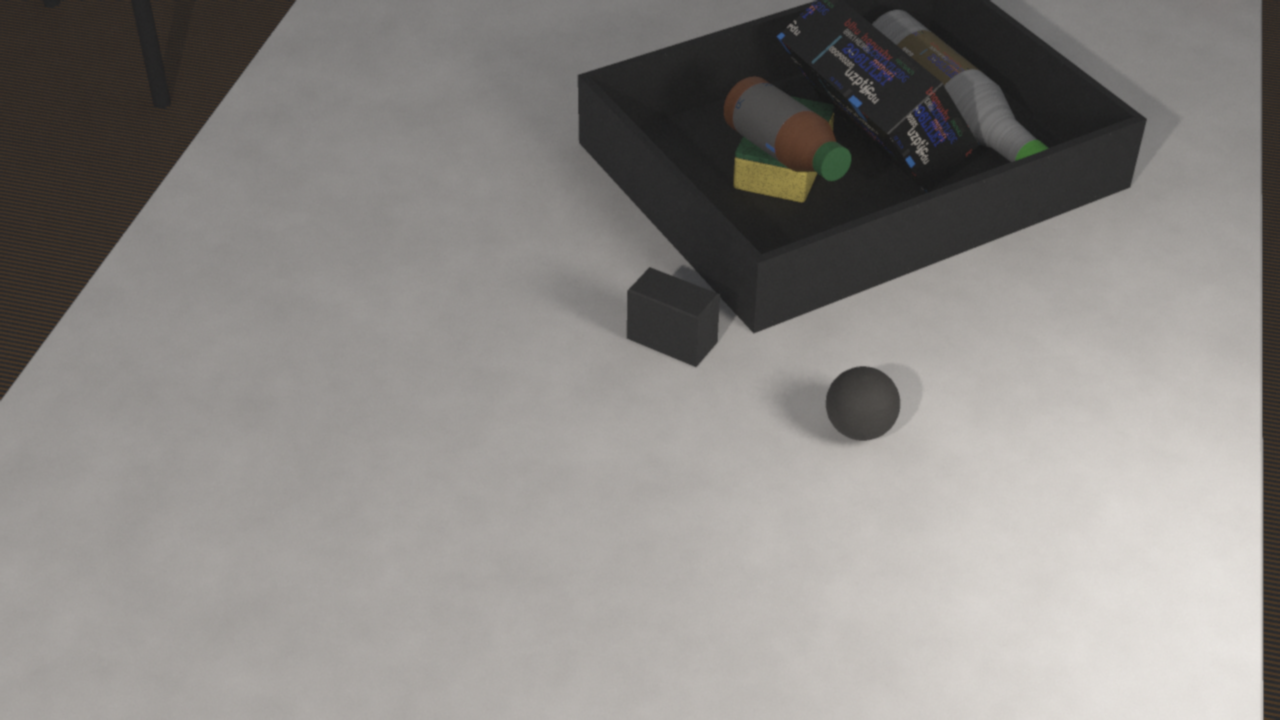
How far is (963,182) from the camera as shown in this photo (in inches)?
58.53

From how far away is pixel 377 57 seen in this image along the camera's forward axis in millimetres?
1749

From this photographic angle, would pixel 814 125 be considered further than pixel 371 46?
No

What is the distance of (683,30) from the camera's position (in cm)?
178.9

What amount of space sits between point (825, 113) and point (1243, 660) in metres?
0.629

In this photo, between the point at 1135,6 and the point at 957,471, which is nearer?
the point at 957,471

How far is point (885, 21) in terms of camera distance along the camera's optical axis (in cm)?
169.3

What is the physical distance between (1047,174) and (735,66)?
321mm

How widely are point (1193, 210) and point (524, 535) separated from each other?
2.265 feet

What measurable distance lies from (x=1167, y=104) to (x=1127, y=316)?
1.049 feet

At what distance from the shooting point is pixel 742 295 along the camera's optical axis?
1.453 metres

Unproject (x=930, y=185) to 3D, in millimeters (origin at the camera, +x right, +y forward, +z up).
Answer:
(258, 1588, 155)

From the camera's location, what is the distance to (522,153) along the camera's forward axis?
163.7 centimetres

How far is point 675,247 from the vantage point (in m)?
1.537

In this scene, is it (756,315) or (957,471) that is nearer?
(957,471)

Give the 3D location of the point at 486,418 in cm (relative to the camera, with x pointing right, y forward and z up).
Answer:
(-11.9, 138.5, -4.5)

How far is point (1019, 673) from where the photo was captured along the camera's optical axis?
3.973 feet
